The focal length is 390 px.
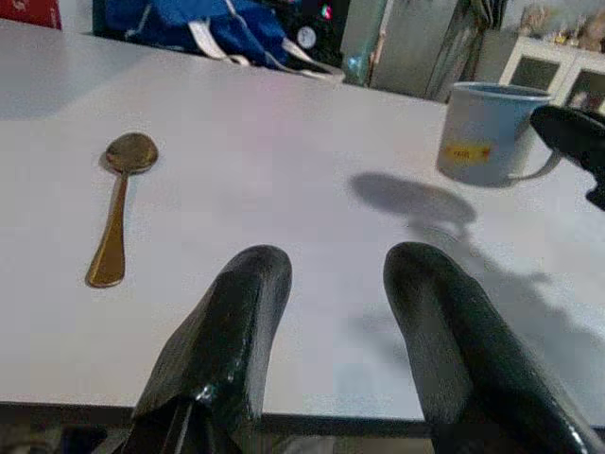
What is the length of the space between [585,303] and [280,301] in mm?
270

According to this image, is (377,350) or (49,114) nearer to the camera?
(377,350)

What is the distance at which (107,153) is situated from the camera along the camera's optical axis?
1.005 ft

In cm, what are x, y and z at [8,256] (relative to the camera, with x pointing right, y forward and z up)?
(-15.8, 20.3, -1.6)

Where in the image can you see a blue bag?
(217, 24)

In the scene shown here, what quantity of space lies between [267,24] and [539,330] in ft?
2.697

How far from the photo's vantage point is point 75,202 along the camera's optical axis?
9.95 inches

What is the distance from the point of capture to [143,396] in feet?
0.202

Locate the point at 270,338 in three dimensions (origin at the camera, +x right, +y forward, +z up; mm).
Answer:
(-8, 90, -26)

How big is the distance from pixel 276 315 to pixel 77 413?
111mm

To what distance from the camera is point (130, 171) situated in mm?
296

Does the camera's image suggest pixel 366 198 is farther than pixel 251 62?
No

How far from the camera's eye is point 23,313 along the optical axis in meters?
0.176

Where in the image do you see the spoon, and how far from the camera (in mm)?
(118, 213), 250 mm

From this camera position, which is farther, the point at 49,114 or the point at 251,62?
the point at 251,62

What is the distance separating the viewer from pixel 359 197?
1.130 feet

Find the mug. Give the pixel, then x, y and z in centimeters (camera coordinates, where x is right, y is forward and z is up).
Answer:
[488,131], at (14.2, 29.8, 7.4)

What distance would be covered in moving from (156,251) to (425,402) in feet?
0.617

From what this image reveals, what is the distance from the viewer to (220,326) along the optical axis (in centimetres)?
6.4

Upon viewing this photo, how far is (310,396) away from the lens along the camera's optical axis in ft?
0.565

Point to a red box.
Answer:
[27,10]
